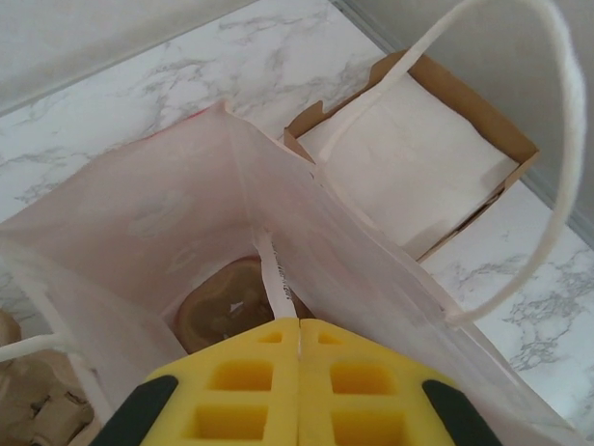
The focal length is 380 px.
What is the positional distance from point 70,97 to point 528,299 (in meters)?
0.62

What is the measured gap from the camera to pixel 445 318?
145 mm

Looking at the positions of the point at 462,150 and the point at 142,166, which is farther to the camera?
the point at 462,150

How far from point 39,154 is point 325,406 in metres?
0.54

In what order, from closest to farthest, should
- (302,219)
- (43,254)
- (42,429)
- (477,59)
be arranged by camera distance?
(43,254), (302,219), (42,429), (477,59)

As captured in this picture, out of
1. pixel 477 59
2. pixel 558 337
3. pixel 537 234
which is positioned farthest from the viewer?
pixel 477 59

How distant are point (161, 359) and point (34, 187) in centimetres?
33.1

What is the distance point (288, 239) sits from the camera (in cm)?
24.9

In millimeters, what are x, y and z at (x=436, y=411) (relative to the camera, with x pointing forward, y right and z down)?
(56, 21, 28)

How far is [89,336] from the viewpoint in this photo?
0.15 metres

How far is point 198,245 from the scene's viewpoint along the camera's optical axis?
11.27 inches

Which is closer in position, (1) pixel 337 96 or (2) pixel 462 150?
(2) pixel 462 150

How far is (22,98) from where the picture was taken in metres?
0.50

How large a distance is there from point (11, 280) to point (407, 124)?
486 mm

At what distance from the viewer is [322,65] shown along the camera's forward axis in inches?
21.03

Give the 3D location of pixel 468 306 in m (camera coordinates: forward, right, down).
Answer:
(0.398, 0.181, 0.088)

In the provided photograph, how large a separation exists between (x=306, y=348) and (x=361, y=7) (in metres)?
0.68

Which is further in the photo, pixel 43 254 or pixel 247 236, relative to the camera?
pixel 247 236

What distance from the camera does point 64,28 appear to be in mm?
476

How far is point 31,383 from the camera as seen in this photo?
12.90 inches

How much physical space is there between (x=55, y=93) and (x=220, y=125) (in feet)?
1.50

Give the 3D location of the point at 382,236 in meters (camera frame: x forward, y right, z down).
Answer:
(0.153, 0.034, 0.005)

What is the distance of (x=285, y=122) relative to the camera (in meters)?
0.49
